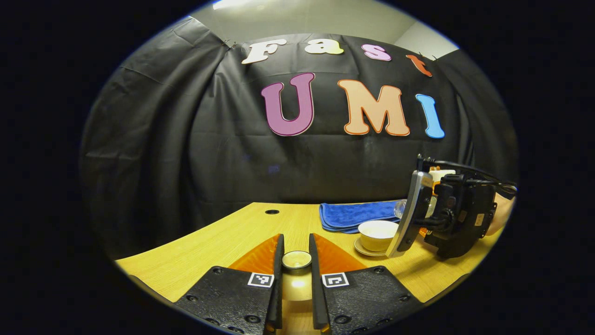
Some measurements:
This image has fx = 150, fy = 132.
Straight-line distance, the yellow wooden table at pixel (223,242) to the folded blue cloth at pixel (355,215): 35.2 cm.
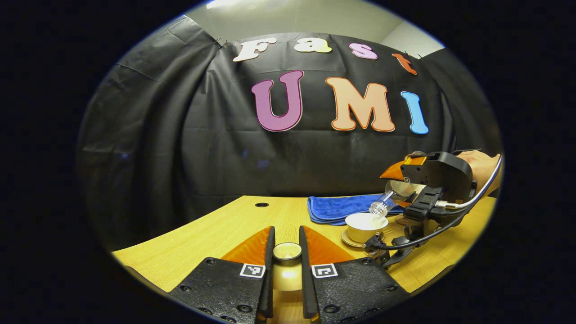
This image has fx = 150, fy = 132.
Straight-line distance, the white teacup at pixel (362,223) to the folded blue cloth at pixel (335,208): 17.0 cm.
